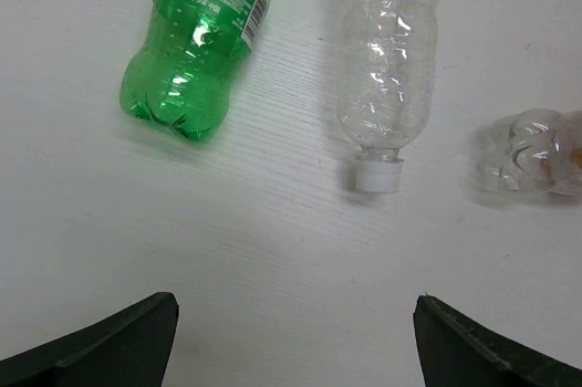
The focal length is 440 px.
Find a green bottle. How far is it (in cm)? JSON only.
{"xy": [190, 63], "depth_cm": 24.6}
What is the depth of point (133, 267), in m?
0.302
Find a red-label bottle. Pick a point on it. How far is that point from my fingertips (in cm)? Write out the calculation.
Where the fingertips would meet: at (293, 304), depth ≈ 14.9 cm
Red-label bottle: at (567, 152), depth ≈ 30.3 cm
Forward = object depth − fingertip depth = 30.3 − 14.9 = 15.4 cm
Right of the fingertips ≈ 18.7 cm
Down from the fingertips ≈ -8.9 cm
Straight-line distance = √(forward² + right² + down²) = √(15.4² + 18.7² + (-8.9)²) = 25.8 cm
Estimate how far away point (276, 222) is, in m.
0.316
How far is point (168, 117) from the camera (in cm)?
24.9
